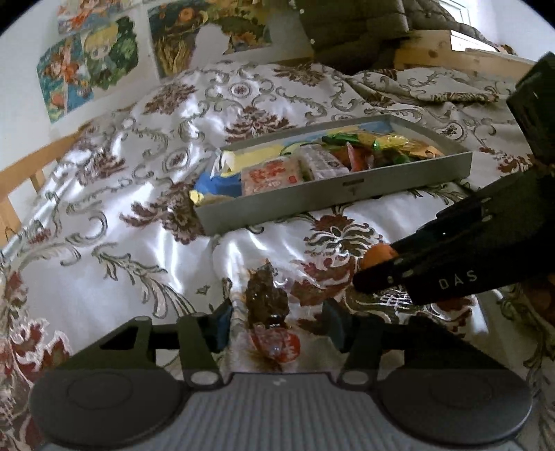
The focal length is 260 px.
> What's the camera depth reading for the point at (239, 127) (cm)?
53.7 centimeters
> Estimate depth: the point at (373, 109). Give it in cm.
49.5 centimeters
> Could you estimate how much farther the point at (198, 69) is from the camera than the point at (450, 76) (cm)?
20.8 centimeters
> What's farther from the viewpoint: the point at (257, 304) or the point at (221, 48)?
The point at (221, 48)
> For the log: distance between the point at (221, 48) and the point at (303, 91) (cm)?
59.9 centimeters
